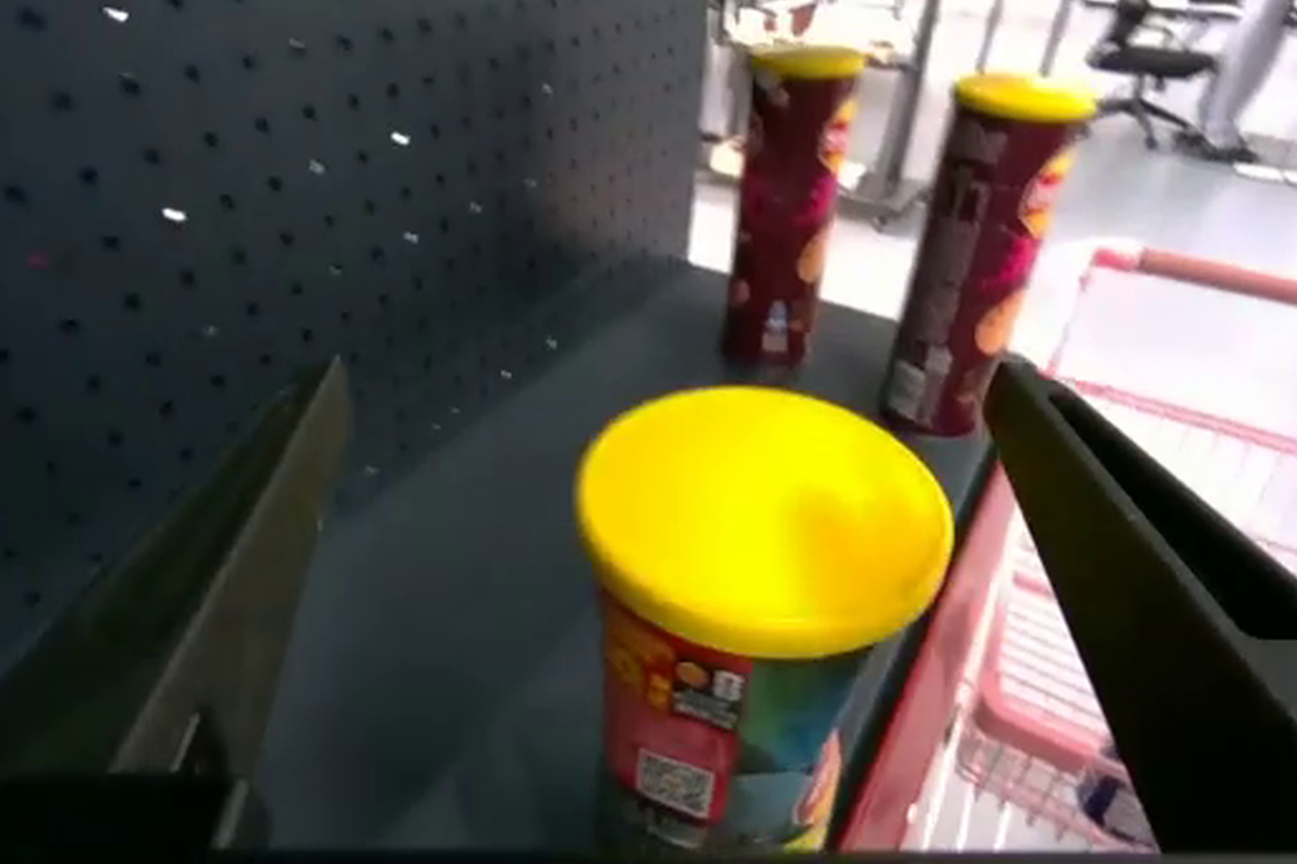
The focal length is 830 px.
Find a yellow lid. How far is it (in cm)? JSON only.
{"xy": [766, 520], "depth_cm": 15.3}
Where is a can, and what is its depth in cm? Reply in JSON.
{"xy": [1023, 117], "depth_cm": 39.6}
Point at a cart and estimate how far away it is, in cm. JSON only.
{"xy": [1041, 729], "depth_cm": 56.4}
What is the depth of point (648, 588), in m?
0.142
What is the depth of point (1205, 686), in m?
0.080
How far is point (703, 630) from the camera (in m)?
0.141
